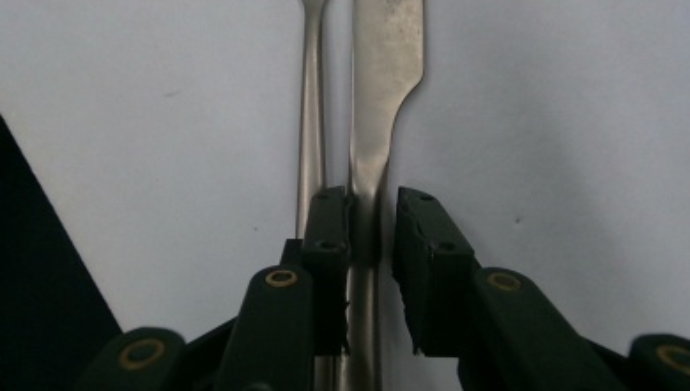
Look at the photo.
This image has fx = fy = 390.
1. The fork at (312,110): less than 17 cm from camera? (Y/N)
Y
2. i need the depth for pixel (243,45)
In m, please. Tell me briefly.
Along the camera's viewing axis, pixel (243,45) is 0.110 m out.
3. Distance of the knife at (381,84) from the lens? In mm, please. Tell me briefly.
The range from the camera to the knife at (381,84) is 110 mm.
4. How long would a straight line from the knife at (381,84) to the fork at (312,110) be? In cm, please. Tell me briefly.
A string stretched from the knife at (381,84) to the fork at (312,110) would measure 2.1 cm.
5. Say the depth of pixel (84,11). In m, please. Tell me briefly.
From the viewpoint of this photo, pixel (84,11) is 0.109 m away.
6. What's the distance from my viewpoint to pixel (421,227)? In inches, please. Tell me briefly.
Relative to the camera, pixel (421,227) sits at a depth of 3.0 in.
